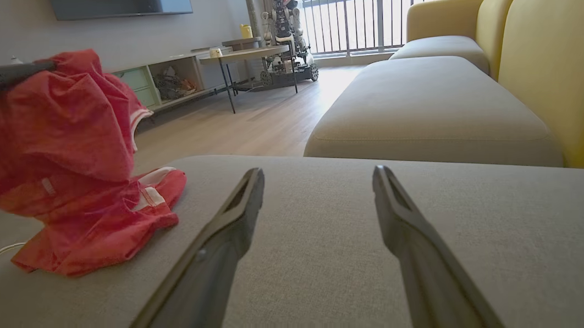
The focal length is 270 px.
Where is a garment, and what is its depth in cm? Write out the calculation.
Location: (66, 152)
Endpoints: (16, 86), (129, 258)
Size in pixels = √((129 − 16)² + (258 − 86)²) = 206 px
Actual size ≈ 22.7 cm
Depth = focal length × actual size ÷ size in pixels = 270 × 22.7 ÷ 206 = 29.8 cm
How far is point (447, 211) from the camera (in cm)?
29.4
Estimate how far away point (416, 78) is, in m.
1.004
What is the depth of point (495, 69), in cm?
146.7
